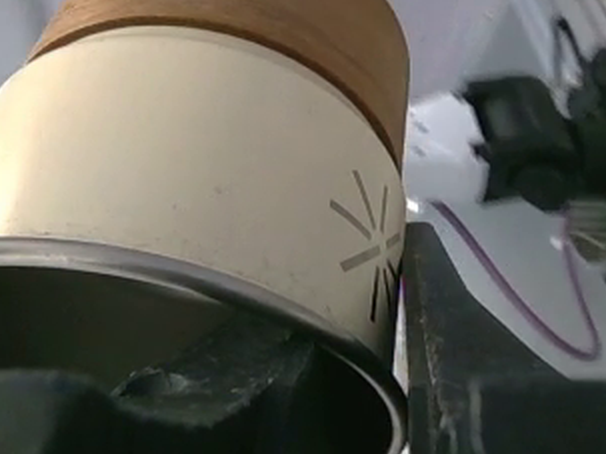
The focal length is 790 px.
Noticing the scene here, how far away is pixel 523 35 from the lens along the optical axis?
0.738 m

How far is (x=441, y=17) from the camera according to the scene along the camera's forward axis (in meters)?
0.824

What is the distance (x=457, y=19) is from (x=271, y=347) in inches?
31.44

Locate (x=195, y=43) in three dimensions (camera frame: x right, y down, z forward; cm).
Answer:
(-1.5, -2.6, 11.0)

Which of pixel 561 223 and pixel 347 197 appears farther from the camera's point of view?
pixel 561 223

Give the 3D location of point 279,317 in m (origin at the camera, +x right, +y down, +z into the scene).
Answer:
(-0.003, 0.010, 0.094)

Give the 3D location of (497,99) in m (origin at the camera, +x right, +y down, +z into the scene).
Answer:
(0.133, -0.087, 0.524)

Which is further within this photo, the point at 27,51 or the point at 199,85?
the point at 27,51

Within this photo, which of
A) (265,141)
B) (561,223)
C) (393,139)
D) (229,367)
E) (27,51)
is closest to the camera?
(229,367)

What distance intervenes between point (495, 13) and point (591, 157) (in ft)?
1.009

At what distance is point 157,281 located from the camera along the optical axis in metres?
0.089

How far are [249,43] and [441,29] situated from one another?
0.767 meters

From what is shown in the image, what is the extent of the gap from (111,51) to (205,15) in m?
0.014

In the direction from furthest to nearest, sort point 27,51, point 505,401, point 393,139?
point 27,51 → point 393,139 → point 505,401

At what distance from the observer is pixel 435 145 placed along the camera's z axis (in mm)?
510

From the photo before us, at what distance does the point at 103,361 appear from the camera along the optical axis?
0.481ft

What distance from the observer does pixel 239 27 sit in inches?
4.46

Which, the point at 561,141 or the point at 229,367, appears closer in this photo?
the point at 229,367

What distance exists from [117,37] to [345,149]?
3.6cm

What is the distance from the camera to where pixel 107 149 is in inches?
3.89

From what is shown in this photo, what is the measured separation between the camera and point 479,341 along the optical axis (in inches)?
3.35

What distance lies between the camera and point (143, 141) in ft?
0.326

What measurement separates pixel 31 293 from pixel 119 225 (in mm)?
52
